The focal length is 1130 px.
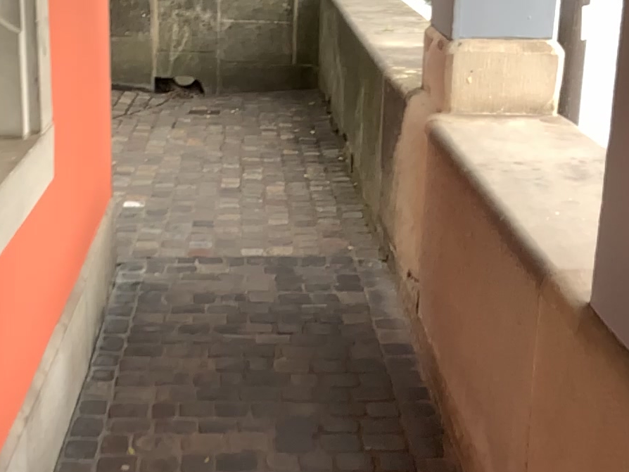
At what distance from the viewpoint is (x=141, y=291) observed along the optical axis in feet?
12.5

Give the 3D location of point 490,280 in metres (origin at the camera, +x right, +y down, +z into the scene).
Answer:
(0.39, 0.10, 2.53)

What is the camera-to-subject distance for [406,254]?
3.81 metres

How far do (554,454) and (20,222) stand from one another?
113 centimetres

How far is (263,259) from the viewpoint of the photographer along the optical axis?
4191 mm

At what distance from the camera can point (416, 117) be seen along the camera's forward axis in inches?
147

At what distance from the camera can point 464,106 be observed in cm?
341

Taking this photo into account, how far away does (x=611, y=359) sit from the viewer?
1675 millimetres

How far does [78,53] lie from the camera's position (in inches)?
115

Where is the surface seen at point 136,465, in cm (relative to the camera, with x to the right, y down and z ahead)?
(-42, 55, 270)

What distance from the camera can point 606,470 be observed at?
5.53 feet

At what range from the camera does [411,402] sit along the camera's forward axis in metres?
3.09

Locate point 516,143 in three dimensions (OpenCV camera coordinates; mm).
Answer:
(535, -246, 3008)
